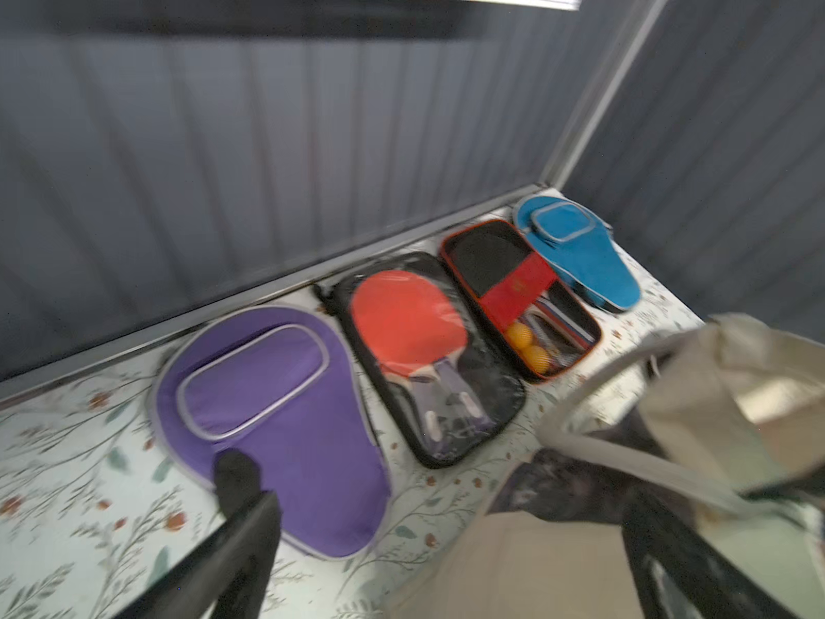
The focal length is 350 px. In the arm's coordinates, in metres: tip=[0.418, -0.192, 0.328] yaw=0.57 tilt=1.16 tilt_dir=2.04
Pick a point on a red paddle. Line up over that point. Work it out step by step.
Red paddle: pixel (409, 323)
Where the gripper would land: (372, 578)
Gap right in the image ~ 0.012 m
Gap up in the image ~ 0.260 m
Image right, in the arm's axes = (cos(yaw), sin(yaw)) = (cos(0.57), sin(0.57)) = (0.842, 0.540)
Image up, in the arm's axes = (-sin(yaw), cos(yaw)) = (-0.540, 0.842)
Move = gap right * image right + gap up * image up = 0.012 * (0.842, 0.540) + 0.260 * (-0.540, 0.842) = (-0.130, 0.225) m
New position = tip + move = (0.418, -0.192) + (-0.130, 0.225) = (0.288, 0.033) m
Distance to move = sqrt((-0.130)**2 + 0.225**2) = 0.260 m
Lined up already (within 0.02 m)? 0.260 >= 0.02, so no
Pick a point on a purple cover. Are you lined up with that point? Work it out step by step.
Purple cover: pixel (316, 454)
Where the gripper would land: (372, 578)
Gap right in the image ~ -0.072 m
Gap up in the image ~ 0.099 m
Image right, in the arm's axes = (cos(yaw), sin(yaw)) = (cos(0.57), sin(0.57)) = (0.842, 0.540)
Image up, in the arm's axes = (-sin(yaw), cos(yaw)) = (-0.540, 0.842)
Move = gap right * image right + gap up * image up = -0.072 * (0.842, 0.540) + 0.099 * (-0.540, 0.842) = (-0.114, 0.044) m
New position = tip + move = (0.418, -0.192) + (-0.114, 0.044) = (0.304, -0.148) m
Distance to move = sqrt((-0.114)**2 + 0.044**2) = 0.122 m
Lined up (within 0.02 m)? 0.122 >= 0.02, so no
